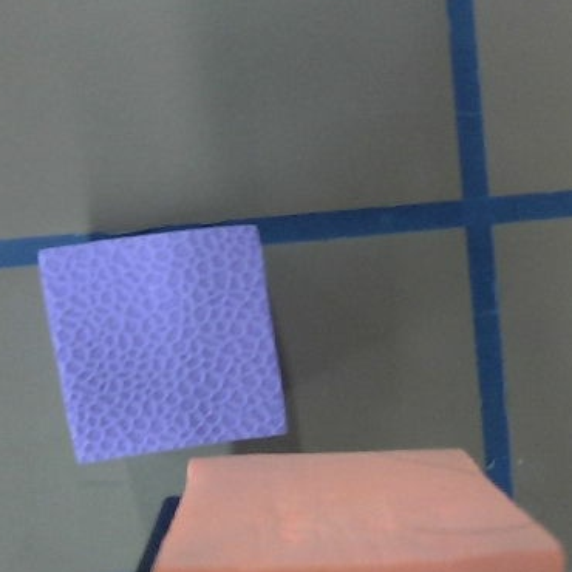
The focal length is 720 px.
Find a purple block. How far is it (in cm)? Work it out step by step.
Position in the image: (160, 322)
Edges: (56, 357), (272, 325)
Span in pixels = √((272 - 56)² + (357 - 325)²) = 218 px
Real span ≈ 6.2 cm
Distance from the camera = focal length × real span / span in pixels = 720 × 6.2 / 218 = 20.5 cm
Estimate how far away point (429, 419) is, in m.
0.24
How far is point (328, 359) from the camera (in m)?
0.24
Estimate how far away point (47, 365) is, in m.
0.23
